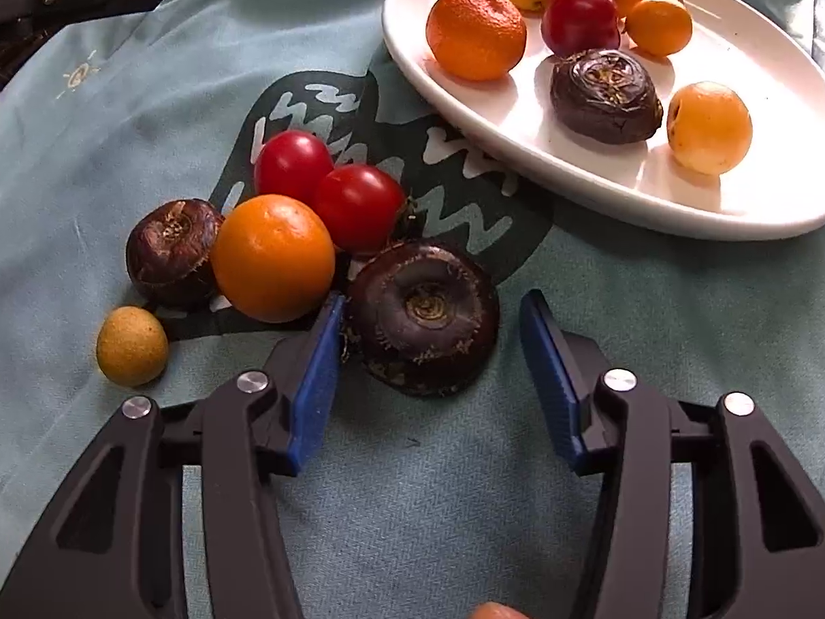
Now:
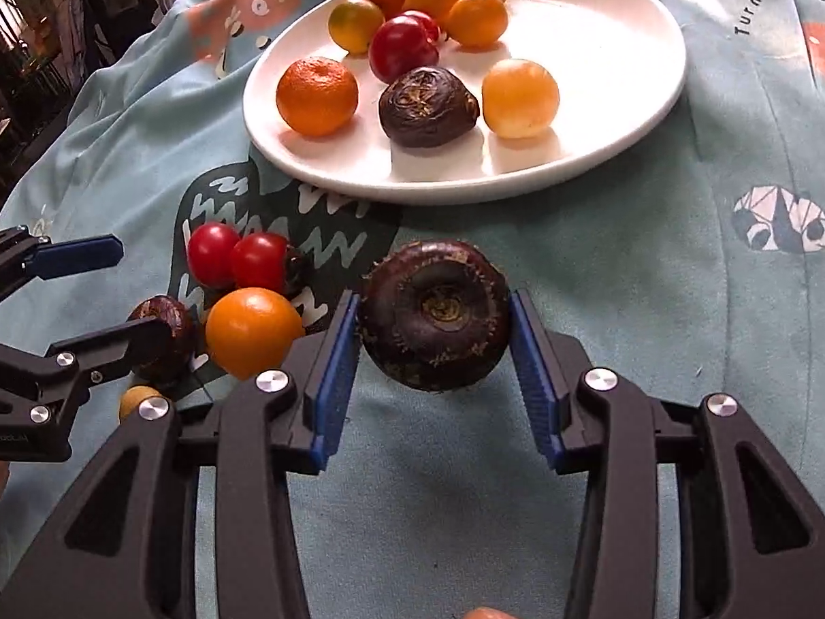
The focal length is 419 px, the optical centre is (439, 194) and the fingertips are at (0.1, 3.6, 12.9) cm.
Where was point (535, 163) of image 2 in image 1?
[711, 207]
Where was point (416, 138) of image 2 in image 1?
[593, 125]
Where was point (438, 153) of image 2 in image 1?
[611, 153]
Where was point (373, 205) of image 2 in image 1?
[523, 186]
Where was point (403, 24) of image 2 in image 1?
out of view
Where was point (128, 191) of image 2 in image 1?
[198, 62]
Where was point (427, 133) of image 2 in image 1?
[612, 125]
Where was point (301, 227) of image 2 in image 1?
[421, 179]
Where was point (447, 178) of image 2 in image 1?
[625, 184]
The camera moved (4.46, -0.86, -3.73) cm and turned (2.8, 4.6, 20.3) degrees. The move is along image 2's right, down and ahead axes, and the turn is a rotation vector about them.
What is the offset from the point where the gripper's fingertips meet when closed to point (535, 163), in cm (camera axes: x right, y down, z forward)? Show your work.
In image 1: (711, 207)
Lens distortion: too large to triangulate
Estimated depth ≈ 17.9 cm
Right of the camera = (x − centre x) × depth ÷ focal length = (535 − 439) × 17.9 ÷ 419 = 4.1 cm
Down from the camera = (y − centre y) × depth ÷ focal length = (163 − 194) × 17.9 ÷ 419 = -1.3 cm
Offset = (right, down, depth) − fingertips = (4.1, -1.3, 17.9) − (0.1, 3.6, 12.9) = (4.0, -4.9, 5.0) cm
Is that point where the fingertips would close? no
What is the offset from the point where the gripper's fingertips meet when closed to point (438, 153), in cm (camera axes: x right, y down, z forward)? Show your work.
In image 1: (611, 153)
Lens distortion: small
With the camera's turn undone = (611, 153) rotated by (-2.8, -4.6, -20.3) degrees = (552, 125)
Disparity in x = 552 − 438 = 114 px
Pixels from centre = 552 − 439 = 113 px
Depth = (focal length × move right − pixels from centre × move ahead) ÷ disparity = (419 × 4.46 − 113 × (-3.73)) ÷ 114 = (1868.74 − (-421.49)) ÷ 114 = 2290.23 ÷ 114 = 20.1 cm
Right of the camera = (x − centre x) × depth ÷ focal length = (438 − 439) × 20.1 ÷ 419 = 0.0 cm
Down from the camera = (y − centre y) × depth ÷ focal length = (153 − 194) × 20.1 ÷ 419 = -2.0 cm
Offset = (right, down, depth) − fingertips = (0.0, -2.0, 20.1) − (0.1, 3.6, 12.9) = (-0.1, -5.6, 7.2) cm
Is that point where the fingertips would close? no
